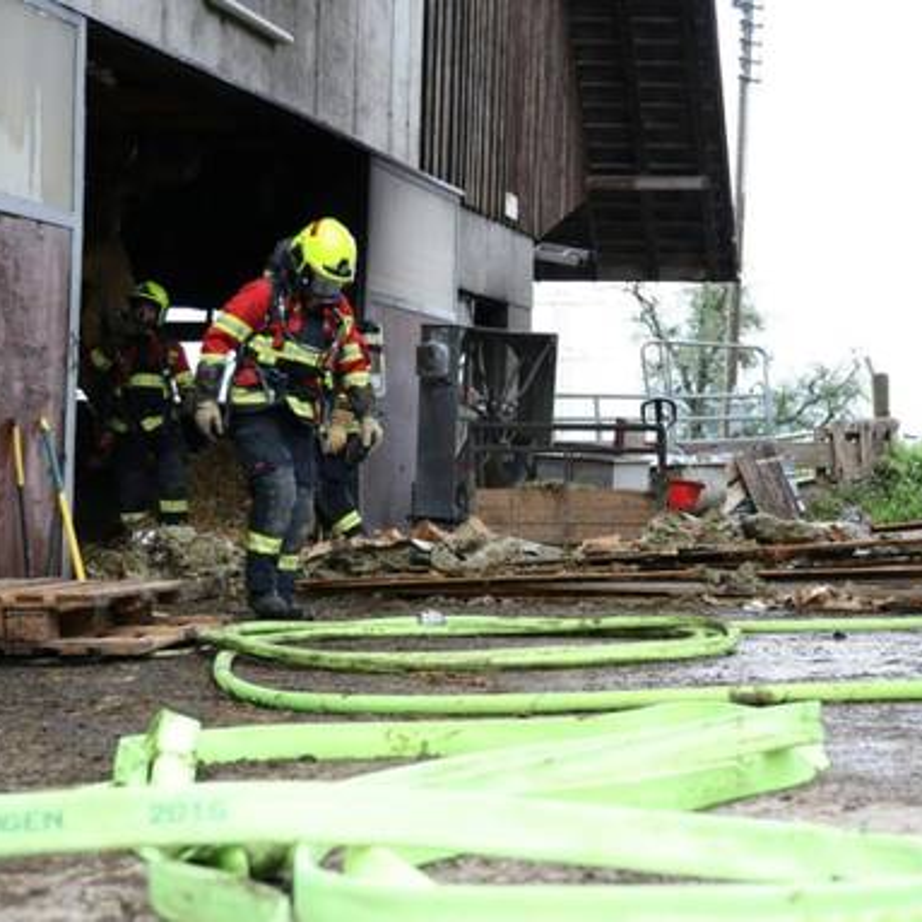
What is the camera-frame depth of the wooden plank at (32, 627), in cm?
644.9
